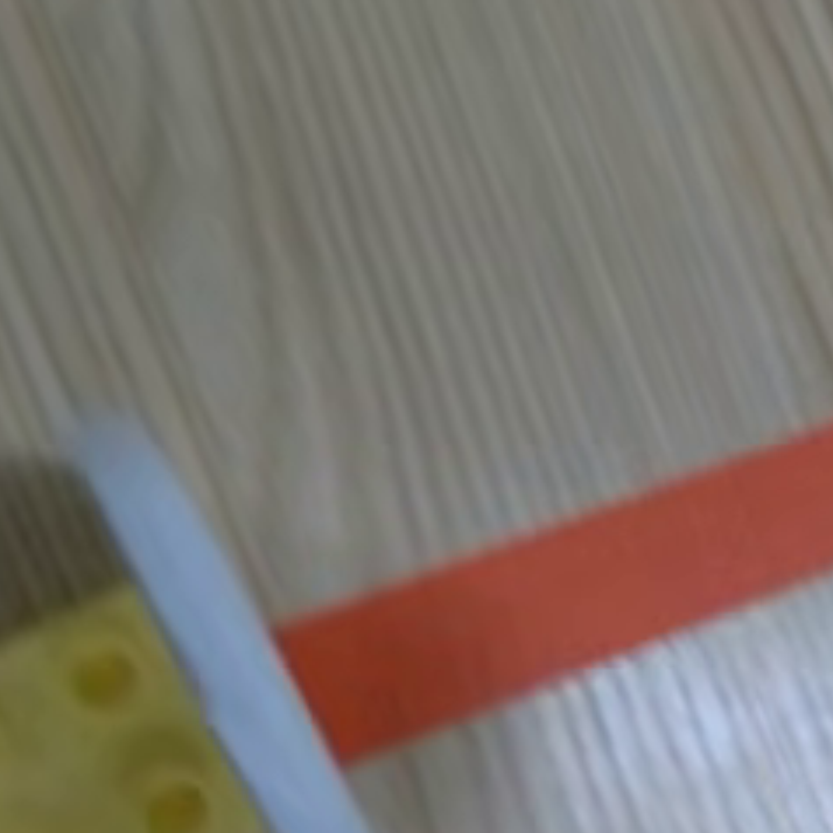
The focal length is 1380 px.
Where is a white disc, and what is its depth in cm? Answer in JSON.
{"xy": [197, 596], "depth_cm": 17.5}
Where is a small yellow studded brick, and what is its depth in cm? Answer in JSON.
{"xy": [57, 768], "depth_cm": 16.2}
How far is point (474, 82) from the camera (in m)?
0.191
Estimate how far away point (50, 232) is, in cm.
17.2
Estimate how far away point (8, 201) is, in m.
0.171
